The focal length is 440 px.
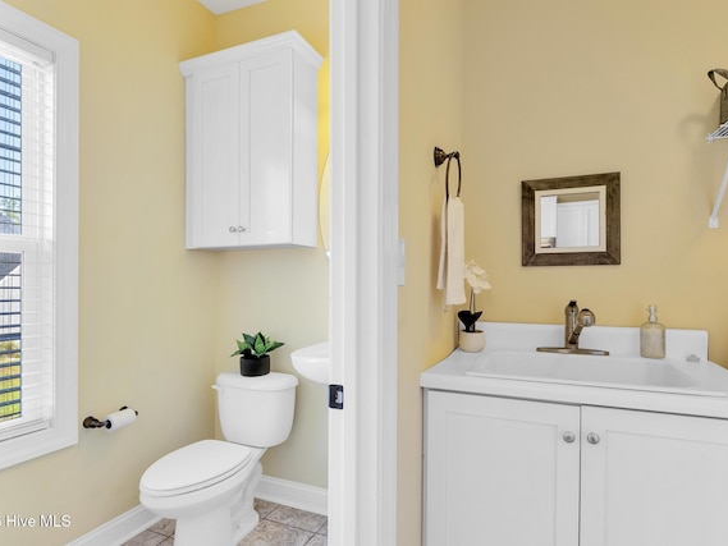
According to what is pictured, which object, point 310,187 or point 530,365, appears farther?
point 310,187

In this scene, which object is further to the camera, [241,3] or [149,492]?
[241,3]

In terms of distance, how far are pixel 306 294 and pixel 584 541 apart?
1.56 meters

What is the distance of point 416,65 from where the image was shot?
1.35m

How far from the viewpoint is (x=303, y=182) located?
7.14 feet

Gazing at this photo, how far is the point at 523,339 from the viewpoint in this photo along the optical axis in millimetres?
1887

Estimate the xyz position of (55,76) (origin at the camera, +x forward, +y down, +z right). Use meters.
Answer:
(1.76, -0.79, -1.24)

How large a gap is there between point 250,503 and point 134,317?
3.50 feet

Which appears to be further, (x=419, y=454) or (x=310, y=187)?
(x=310, y=187)

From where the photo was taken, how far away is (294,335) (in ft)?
7.64

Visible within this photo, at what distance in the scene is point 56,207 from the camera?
1.76 m

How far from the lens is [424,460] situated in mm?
1397

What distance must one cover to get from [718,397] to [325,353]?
1.37 meters

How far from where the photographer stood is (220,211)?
2265mm

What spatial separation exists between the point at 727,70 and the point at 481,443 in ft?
5.24

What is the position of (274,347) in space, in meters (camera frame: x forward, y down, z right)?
(2.28, 0.39, -0.47)

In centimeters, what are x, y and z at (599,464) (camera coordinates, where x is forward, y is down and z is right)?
(120, 53, 64)

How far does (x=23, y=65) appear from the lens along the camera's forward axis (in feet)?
5.58

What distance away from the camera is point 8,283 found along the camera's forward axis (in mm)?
1648

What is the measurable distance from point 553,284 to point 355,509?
1.29 m

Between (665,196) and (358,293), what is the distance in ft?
4.61

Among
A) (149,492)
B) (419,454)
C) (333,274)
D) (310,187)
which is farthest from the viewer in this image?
(310,187)

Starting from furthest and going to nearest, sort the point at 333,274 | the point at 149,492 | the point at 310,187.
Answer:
1. the point at 310,187
2. the point at 149,492
3. the point at 333,274
